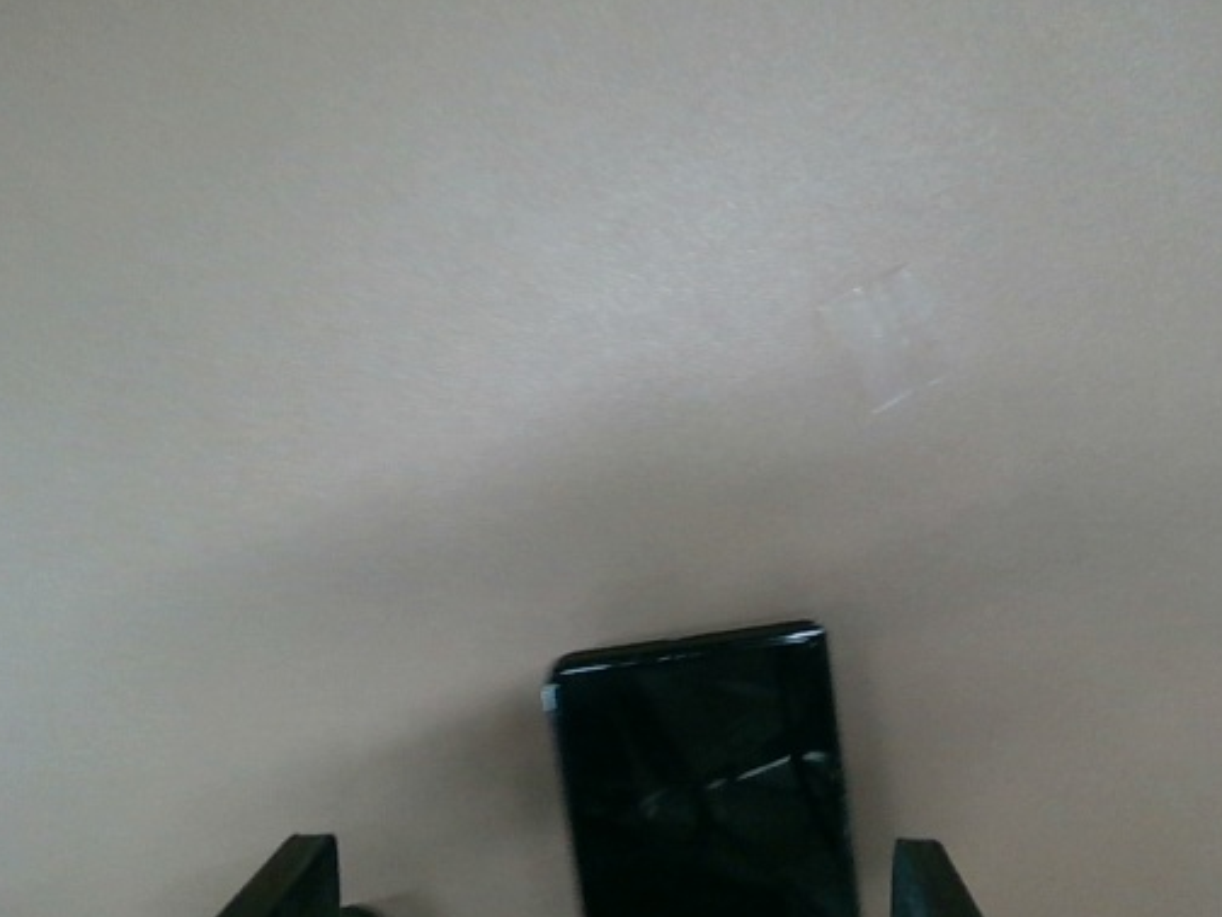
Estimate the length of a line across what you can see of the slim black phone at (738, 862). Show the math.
Physical size ≈ 6.8 cm
Opposite edges: (579, 884), (850, 847)
Size in pixels = √((850 - 579)² + (884 - 847)²) = 274 px
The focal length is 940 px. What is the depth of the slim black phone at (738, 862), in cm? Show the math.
Distance = focal length × physical size / size in pixels = 940 × 6.8 / 274 = 23.3 cm
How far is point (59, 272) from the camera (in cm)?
22.5
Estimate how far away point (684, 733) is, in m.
0.229
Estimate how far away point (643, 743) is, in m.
0.229
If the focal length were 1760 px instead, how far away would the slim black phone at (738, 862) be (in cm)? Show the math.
Distance = focal length × physical size / size in pixels = 1760 × 6.8 / 274 = 43.7 cm
